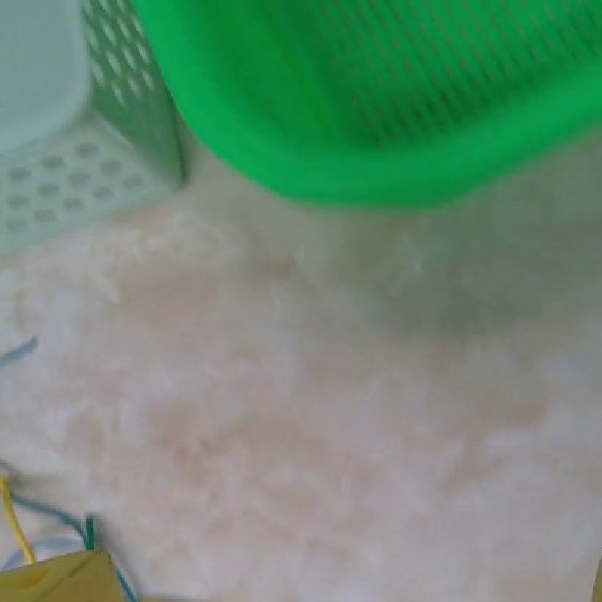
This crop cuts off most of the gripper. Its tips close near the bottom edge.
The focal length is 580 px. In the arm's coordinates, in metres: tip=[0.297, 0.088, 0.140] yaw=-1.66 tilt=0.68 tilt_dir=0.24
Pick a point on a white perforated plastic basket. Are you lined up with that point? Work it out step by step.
White perforated plastic basket: pixel (52, 155)
Going straight down, the gripper lands at: (444, 516)
Offset right in the image ≈ -0.129 m
Offset up in the image ≈ 0.129 m
Image right, in the arm's axes = (cos(yaw), sin(yaw)) = (cos(-1.66), sin(-1.66)) = (-0.089, -0.996)
Image up, in the arm's axes = (-sin(yaw), cos(yaw)) = (0.996, -0.089)
Move = offset right × image right + offset up × image up = -0.129 × (-0.089, -0.996) + 0.129 × (0.996, -0.089) = (0.140, 0.117) m
Target = tip + move = (0.297, 0.088) + (0.140, 0.117) = (0.437, 0.205) m
Distance to move = √(0.140² + 0.117²) = 0.182 m
Lined up (within 0.02 m)? 0.182 ≥ 0.02, so no
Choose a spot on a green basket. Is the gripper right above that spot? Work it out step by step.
Green basket: pixel (344, 102)
Going straight down, the gripper lands at: (444, 516)
Offset right in the image ≈ -0.034 m
Offset up in the image ≈ 0.167 m
Image right, in the arm's axes = (cos(yaw), sin(yaw)) = (cos(-1.66), sin(-1.66)) = (-0.089, -0.996)
Image up, in the arm's axes = (-sin(yaw), cos(yaw)) = (0.996, -0.089)
Move = offset right × image right + offset up × image up = -0.034 × (-0.089, -0.996) + 0.167 × (0.996, -0.089) = (0.169, 0.019) m
Target = tip + move = (0.297, 0.088) + (0.169, 0.019) = (0.466, 0.107) m
Distance to move = √(0.169² + 0.019²) = 0.170 m
Lined up (within 0.02 m)? 0.170 ≥ 0.02, so no
